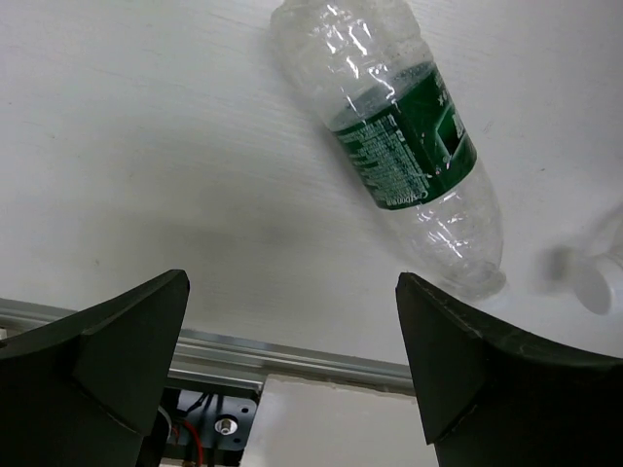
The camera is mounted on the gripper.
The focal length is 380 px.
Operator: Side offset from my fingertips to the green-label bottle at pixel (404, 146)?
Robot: I'd say 5 centimetres to the right.
